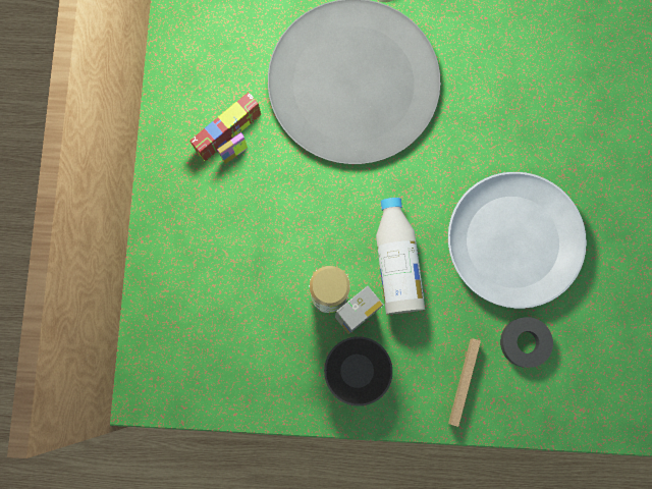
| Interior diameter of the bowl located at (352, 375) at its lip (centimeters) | 9 |
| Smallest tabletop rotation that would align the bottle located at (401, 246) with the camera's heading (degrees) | 8 |
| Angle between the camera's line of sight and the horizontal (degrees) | 81 |
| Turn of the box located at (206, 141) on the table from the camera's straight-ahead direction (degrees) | 48 |
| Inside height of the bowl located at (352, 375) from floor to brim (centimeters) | 4 |
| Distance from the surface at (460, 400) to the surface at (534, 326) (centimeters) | 15 |
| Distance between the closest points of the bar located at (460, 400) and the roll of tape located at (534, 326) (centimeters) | 3 |
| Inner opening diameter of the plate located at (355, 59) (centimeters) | 26 |
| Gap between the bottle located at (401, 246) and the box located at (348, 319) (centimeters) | 1 |
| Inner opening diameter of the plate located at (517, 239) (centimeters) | 19 |
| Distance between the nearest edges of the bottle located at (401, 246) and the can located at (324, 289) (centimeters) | 5 |
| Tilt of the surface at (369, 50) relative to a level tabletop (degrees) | 0 |
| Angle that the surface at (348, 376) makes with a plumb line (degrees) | 89 |
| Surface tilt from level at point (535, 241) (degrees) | 0 |
